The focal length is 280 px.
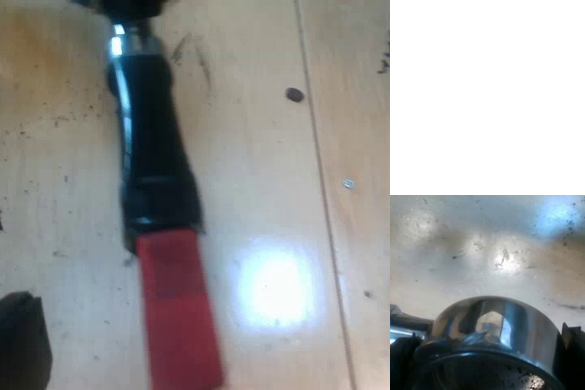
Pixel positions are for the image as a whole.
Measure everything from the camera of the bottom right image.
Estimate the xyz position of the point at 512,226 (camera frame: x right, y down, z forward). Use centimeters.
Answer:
(2.2, -5.6, 24.3)

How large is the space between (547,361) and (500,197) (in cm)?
17.9

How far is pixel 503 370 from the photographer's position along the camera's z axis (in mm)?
117

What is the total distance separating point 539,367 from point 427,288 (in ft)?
0.729

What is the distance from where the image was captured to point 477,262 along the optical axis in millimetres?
265

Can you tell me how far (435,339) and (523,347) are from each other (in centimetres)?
2.9

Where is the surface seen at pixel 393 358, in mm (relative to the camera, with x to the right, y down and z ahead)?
(-28, 20, 86)

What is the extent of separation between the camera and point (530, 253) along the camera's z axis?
245mm

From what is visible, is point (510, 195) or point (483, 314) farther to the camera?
point (510, 195)

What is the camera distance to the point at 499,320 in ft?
0.316

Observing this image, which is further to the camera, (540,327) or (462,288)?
(462,288)

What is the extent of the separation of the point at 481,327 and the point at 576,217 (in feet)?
0.538

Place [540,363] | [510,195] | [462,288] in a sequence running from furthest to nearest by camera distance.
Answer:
[462,288] > [510,195] > [540,363]

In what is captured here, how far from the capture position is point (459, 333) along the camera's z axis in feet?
0.303

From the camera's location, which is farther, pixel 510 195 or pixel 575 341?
pixel 510 195

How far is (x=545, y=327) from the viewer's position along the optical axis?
0.104 m

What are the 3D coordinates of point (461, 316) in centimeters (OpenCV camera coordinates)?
(-0.9, 0.9, 10.1)

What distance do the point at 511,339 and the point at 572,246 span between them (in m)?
0.162

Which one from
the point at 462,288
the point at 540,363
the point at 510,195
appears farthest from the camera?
the point at 462,288

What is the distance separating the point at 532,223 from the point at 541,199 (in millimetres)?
19

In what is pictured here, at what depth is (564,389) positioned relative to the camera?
0.093 meters

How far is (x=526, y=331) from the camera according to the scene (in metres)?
0.095

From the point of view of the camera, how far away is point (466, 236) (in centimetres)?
26.1
